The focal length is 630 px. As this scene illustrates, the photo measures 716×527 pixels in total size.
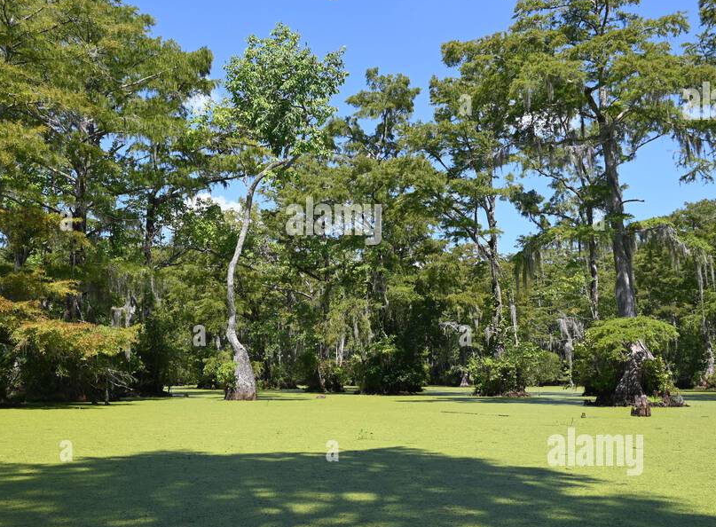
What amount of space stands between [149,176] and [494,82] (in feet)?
40.0

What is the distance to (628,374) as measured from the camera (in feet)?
58.0

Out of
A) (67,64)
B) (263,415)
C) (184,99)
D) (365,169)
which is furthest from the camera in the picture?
(365,169)

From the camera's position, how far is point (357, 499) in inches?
209

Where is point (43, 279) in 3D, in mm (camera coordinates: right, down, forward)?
(-8773, 454, 17246)

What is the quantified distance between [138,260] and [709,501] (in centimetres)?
1925

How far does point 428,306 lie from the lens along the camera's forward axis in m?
29.6

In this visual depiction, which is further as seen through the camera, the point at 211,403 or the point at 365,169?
the point at 365,169

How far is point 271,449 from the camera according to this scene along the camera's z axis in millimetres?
8840

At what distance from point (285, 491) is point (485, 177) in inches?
884

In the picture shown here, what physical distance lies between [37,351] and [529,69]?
15965 millimetres

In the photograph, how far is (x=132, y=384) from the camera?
77.4 feet

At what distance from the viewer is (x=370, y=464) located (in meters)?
7.41

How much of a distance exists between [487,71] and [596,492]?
19.3 metres

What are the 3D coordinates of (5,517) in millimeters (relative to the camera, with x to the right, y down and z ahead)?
(-2529, 1823, 4439)

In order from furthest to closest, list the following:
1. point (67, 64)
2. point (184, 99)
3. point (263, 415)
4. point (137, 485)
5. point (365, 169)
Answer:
point (365, 169), point (184, 99), point (67, 64), point (263, 415), point (137, 485)

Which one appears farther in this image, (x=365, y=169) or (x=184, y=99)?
(x=365, y=169)

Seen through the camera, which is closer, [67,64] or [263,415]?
[263,415]

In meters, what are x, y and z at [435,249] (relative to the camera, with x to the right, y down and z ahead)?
(3.73, -0.68, 30.92)

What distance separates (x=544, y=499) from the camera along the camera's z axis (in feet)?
17.7

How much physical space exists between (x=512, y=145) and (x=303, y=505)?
17279 mm

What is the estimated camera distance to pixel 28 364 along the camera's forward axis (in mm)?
18171

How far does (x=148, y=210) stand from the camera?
2373 cm
